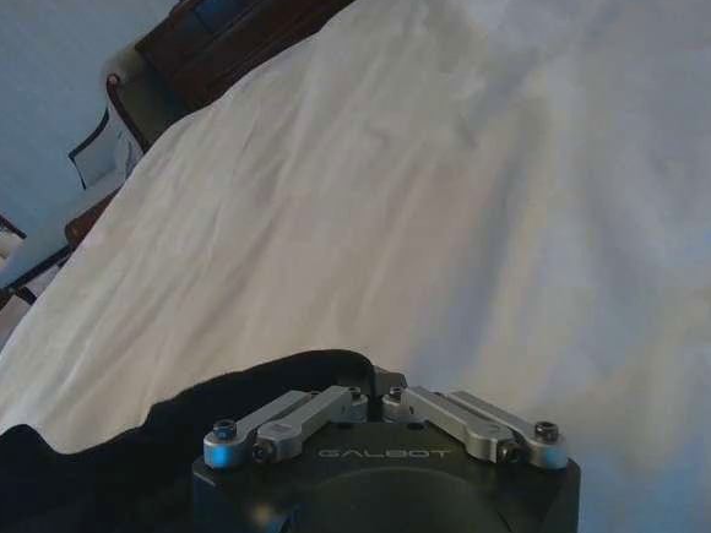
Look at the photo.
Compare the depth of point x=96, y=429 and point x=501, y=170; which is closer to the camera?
point x=501, y=170
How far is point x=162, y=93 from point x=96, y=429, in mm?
2795 mm
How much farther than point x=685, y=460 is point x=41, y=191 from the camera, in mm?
3423 mm
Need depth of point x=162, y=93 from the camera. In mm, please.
2786 mm
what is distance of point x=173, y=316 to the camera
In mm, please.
476 mm
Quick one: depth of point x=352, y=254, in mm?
376 mm
